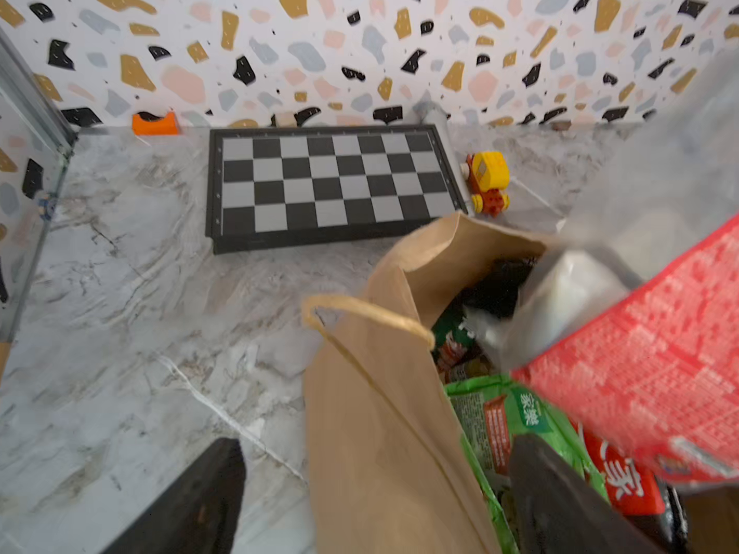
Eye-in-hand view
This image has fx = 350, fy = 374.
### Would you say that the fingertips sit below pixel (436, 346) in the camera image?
yes

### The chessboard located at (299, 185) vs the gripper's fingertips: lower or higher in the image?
higher

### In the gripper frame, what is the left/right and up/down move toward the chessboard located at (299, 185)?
11.0 centimetres left; 5.0 centimetres down

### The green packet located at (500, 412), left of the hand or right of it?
right

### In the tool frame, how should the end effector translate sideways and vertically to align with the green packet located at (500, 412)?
8.5 centimetres right; 11.6 centimetres down

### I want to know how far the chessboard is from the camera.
48.3 centimetres

